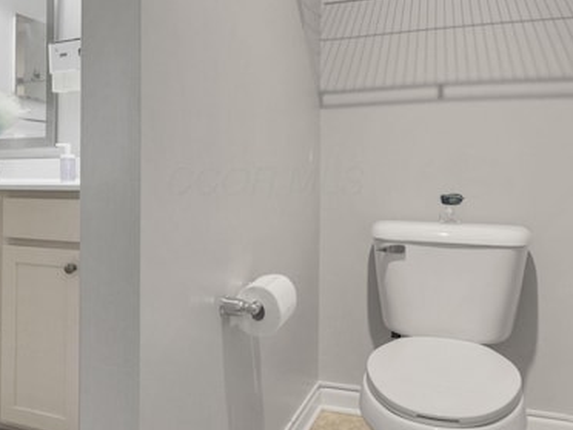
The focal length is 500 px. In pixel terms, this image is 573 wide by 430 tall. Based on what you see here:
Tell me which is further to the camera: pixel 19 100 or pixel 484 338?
pixel 19 100

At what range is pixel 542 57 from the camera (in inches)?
65.2

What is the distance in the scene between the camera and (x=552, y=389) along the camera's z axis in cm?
175

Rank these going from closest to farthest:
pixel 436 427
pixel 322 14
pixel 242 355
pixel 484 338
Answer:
pixel 436 427, pixel 242 355, pixel 484 338, pixel 322 14

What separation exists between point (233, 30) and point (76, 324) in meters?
0.90

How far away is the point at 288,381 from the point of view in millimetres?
1633

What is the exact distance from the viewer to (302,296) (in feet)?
5.71

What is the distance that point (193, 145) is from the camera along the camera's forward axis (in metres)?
0.99

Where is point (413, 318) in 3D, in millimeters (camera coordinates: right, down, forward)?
(387, 313, 1581)

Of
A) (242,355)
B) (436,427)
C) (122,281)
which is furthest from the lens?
(242,355)

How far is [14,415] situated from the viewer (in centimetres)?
150

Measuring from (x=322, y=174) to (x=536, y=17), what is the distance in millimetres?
896

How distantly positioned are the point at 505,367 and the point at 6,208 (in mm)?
1442

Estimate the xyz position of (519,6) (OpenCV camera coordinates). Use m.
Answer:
(0.78, -0.70, 1.67)

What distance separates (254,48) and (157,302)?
2.42ft

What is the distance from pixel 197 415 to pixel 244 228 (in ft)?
1.42

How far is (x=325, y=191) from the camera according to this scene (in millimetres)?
1920

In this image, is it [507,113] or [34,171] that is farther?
[34,171]

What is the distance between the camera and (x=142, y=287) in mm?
842

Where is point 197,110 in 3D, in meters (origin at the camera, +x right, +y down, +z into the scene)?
(-0.18, -0.22, 1.01)

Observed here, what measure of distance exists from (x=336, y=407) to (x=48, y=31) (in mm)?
1924

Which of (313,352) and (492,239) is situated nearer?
(492,239)

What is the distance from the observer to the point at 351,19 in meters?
1.85
